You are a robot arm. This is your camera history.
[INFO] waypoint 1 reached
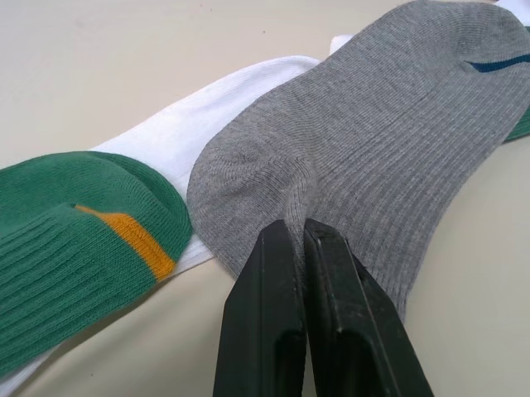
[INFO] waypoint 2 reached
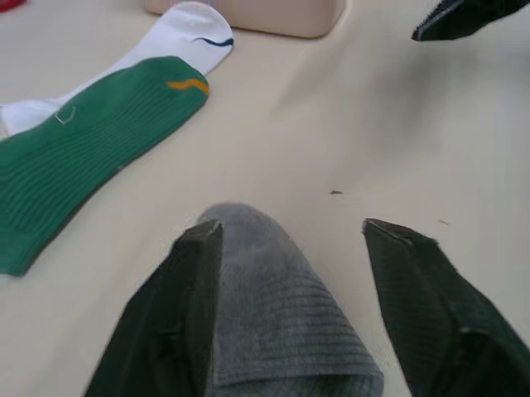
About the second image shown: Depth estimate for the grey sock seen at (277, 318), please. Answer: Approximately 12.4 centimetres
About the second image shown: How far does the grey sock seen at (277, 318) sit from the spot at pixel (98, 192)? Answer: Approximately 14.5 centimetres
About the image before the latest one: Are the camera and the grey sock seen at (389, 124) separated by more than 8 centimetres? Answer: Yes
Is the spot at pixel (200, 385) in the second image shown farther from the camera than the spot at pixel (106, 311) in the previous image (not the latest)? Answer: No
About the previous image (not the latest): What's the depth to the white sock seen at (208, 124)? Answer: Approximately 13.6 centimetres
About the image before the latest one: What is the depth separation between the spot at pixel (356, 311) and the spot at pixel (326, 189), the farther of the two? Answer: Approximately 5.0 centimetres
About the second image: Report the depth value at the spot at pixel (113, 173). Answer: Approximately 20.8 centimetres
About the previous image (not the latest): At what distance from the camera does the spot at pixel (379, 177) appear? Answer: Approximately 11.4 centimetres
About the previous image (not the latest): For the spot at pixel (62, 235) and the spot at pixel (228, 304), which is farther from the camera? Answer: The spot at pixel (62, 235)
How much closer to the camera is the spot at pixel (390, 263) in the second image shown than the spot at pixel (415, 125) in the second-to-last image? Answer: 4.6 centimetres
